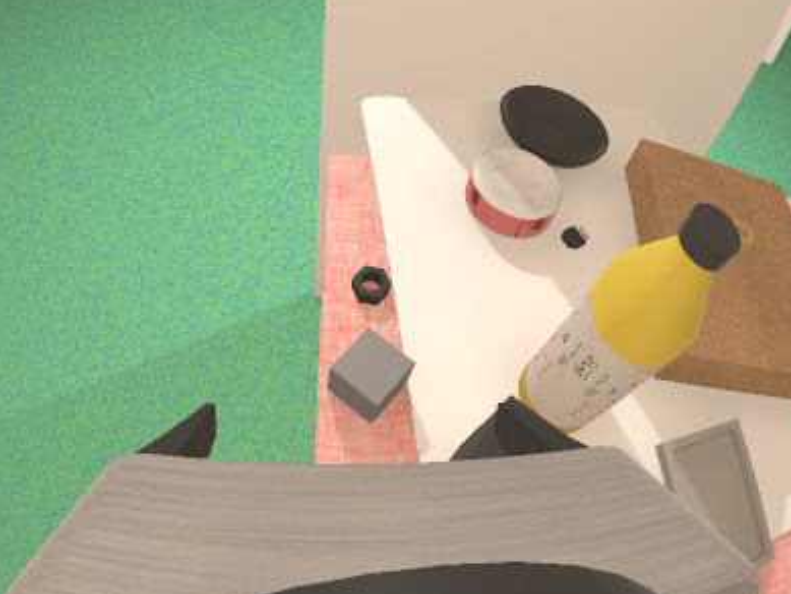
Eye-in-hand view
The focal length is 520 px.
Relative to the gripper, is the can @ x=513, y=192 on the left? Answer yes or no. No
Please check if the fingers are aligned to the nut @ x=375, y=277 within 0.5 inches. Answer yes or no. No
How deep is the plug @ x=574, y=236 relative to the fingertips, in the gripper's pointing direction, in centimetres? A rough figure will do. Roughly 30 centimetres
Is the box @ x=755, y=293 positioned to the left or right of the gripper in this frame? Right
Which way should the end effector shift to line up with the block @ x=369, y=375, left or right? Right
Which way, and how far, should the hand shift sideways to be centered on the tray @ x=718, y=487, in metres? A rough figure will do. Right 0.29 metres
